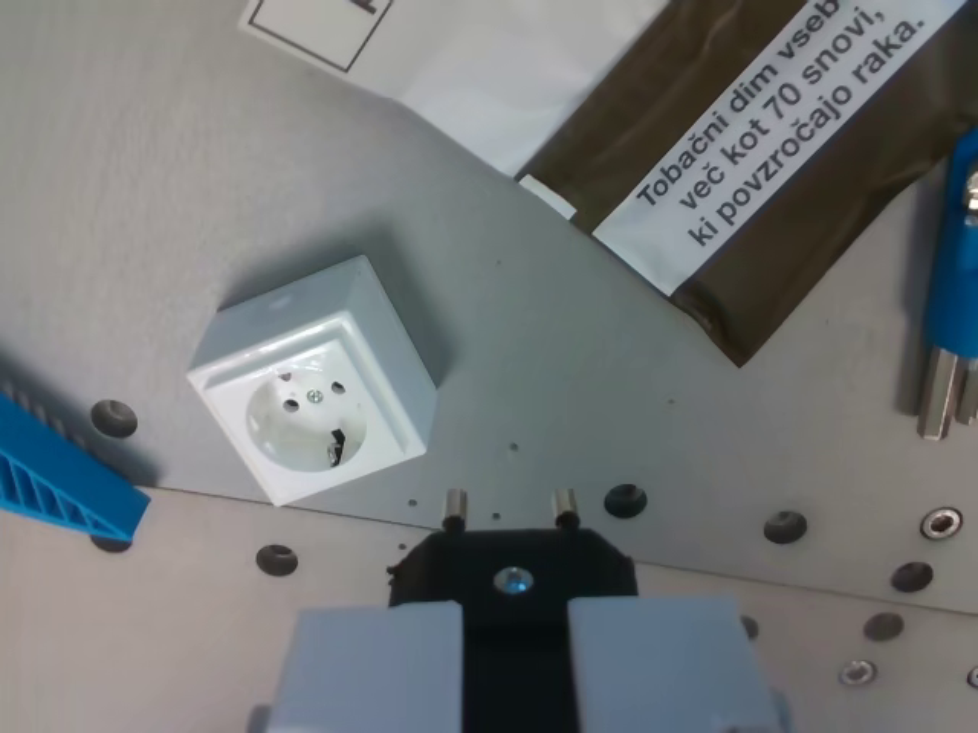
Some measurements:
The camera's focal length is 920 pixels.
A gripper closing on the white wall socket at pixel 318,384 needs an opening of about 7.6 cm.
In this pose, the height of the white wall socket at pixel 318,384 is 5.3 cm.
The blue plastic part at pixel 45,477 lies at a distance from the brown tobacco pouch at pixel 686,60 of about 27.2 cm.
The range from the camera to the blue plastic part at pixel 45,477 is 34.6 cm.
